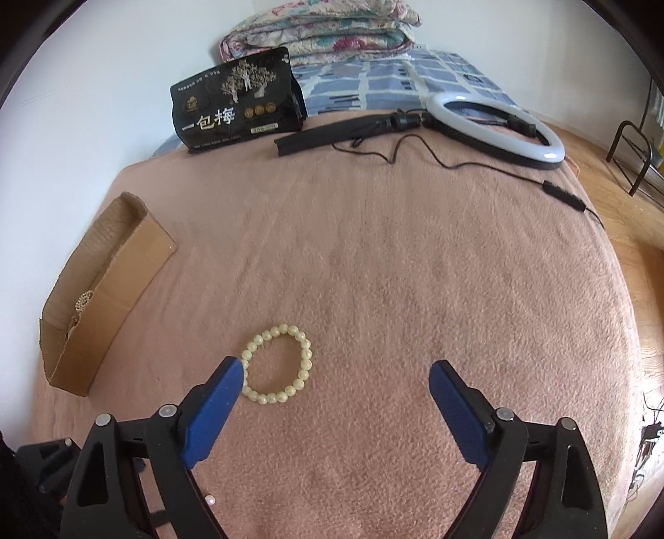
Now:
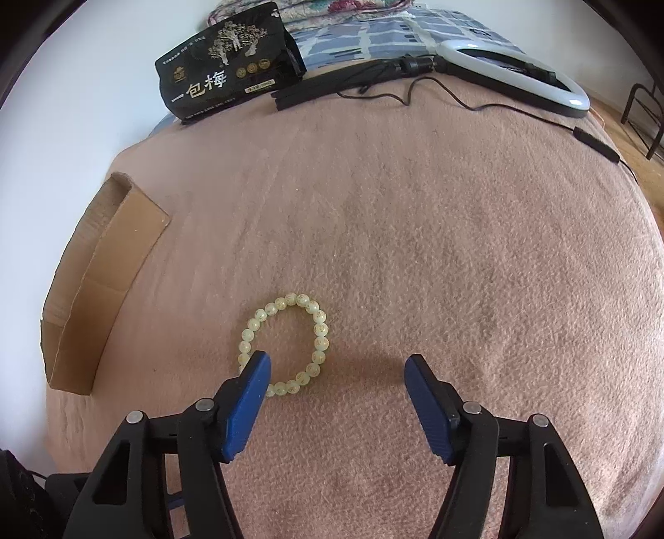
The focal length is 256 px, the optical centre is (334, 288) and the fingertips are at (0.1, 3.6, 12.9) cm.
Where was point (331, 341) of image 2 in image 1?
[314, 363]
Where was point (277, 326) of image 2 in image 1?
[271, 349]
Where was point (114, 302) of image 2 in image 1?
[119, 315]
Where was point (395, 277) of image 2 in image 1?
[365, 316]
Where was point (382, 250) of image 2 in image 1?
[357, 295]
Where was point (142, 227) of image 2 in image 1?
[152, 250]
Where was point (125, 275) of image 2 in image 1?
[132, 292]
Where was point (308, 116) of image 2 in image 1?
[305, 166]
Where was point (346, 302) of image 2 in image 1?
[326, 334]
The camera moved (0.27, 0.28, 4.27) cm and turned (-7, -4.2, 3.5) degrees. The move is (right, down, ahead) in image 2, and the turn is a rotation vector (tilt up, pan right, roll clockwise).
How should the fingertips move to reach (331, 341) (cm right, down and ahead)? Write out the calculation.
Same point in image 1: (314, 363)
Lens distortion: too large to triangulate
Depth: about 14.0 cm
Right of the camera = (x - centre x) * depth / focal length = (331 - 334) * 14.0 / 256 = -0.2 cm
Down from the camera = (y - centre y) * depth / focal length = (341 - 288) * 14.0 / 256 = 2.9 cm
Offset = (right, down, depth) - fingertips = (-0.2, 2.9, 14.0) - (0.1, 3.6, 12.9) = (-0.3, -0.7, 1.1) cm
Would closing now pinch that exact spot? maybe
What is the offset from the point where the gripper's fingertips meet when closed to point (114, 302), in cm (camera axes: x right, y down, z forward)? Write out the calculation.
Same point in image 1: (119, 315)
Lens distortion: too large to triangulate
Depth: about 19.8 cm
Right of the camera: about -23.5 cm
Down from the camera: about 1.5 cm
Offset = (right, down, depth) - fingertips = (-23.5, 1.5, 19.8) - (0.1, 3.6, 12.9) = (-23.6, -2.1, 6.9) cm
Would closing now pinch that exact spot? no
